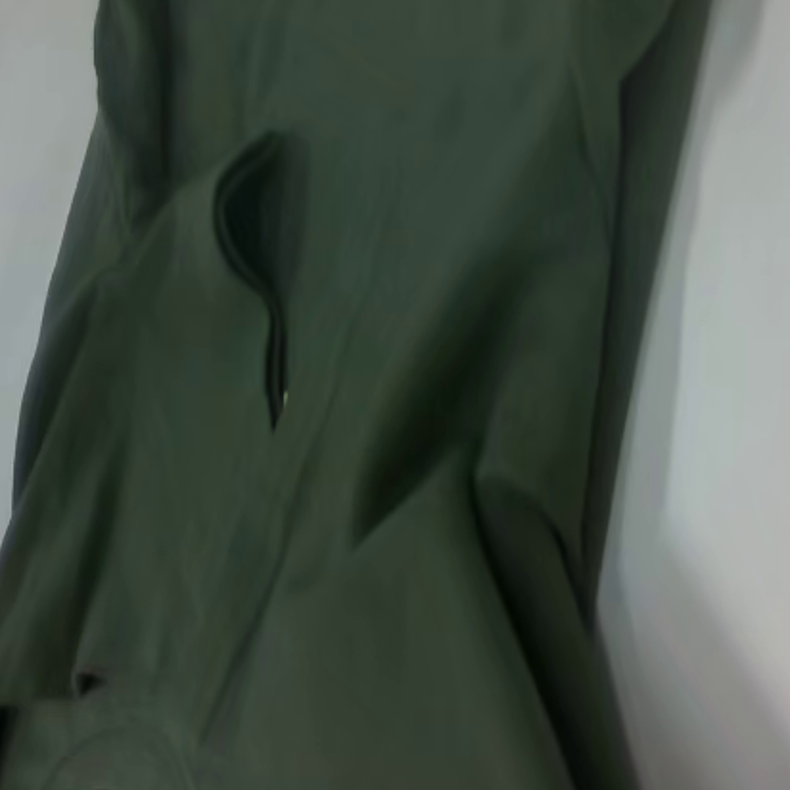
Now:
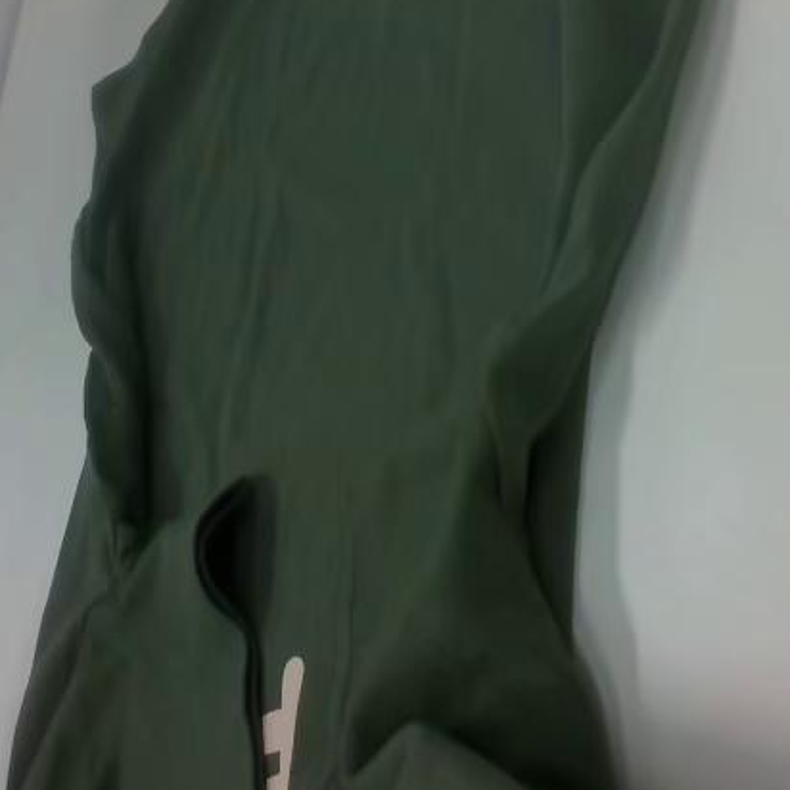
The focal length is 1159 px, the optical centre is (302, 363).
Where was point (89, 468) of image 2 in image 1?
[100, 123]
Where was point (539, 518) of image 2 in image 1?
[644, 137]
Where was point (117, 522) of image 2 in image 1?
[130, 183]
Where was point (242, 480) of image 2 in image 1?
[270, 134]
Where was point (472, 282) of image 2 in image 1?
out of view
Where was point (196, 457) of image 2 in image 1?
[217, 110]
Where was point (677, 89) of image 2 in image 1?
out of view
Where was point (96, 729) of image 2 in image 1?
[106, 401]
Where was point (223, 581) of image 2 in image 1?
[246, 243]
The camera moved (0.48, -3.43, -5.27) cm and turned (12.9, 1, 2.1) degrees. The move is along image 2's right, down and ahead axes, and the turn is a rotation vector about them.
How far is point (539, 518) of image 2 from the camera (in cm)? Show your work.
Same point in image 1: (644, 137)
Lens distortion: small
Without the rotation = (644, 137) rotated by (-12.9, -1, -2.1) degrees = (612, 389)
Disparity in y = 389 - 518 = -129 px
Pixels from centre = 389 - 363 = 26 px
Depth = (focal length * move down - pixels from centre * move ahead) / disparity = (1159 * (-3.43) - 26 * (-5.27)) / (-129) = (-3975.37 - (-137.02)) / (-129) = -3838.35 / (-129) = 29.8 cm
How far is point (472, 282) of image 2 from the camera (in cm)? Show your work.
Same point in image 1: out of view, so can't triangulate
Depth ≈ 35.9 cm
